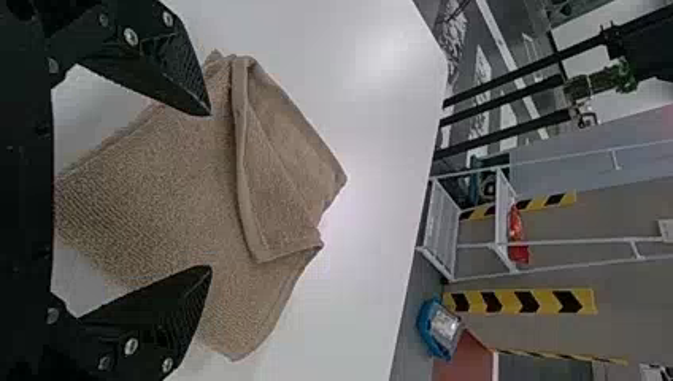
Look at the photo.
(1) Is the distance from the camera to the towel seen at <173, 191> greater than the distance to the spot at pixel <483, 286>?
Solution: No.
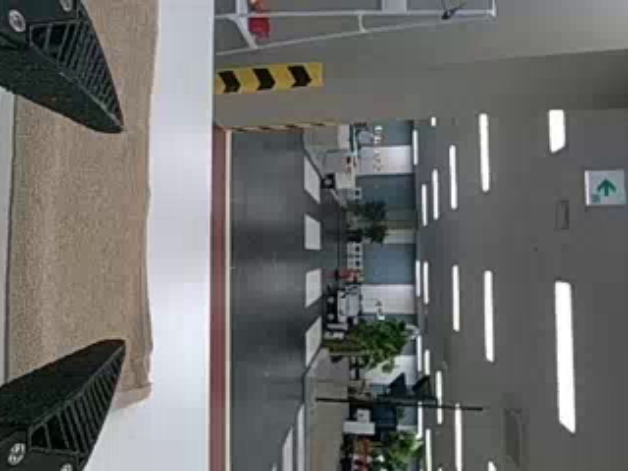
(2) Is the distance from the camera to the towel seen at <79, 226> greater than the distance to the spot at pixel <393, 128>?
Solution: No.
